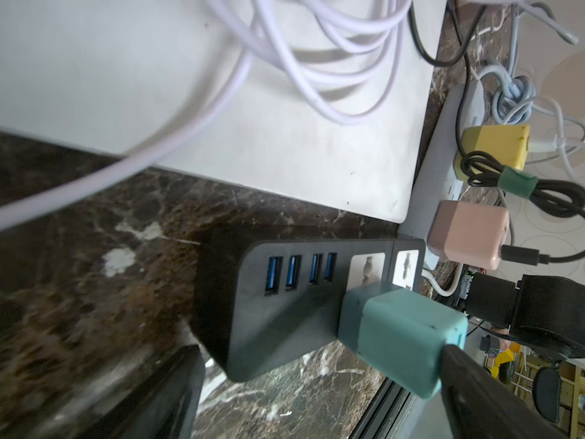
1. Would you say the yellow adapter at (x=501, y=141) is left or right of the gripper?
right
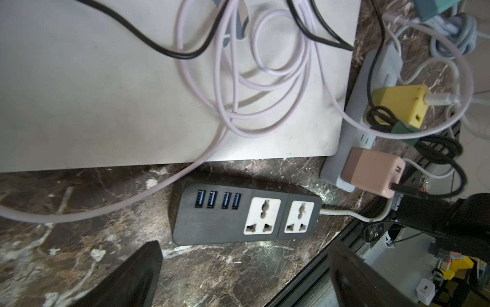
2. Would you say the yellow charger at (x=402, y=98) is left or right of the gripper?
right
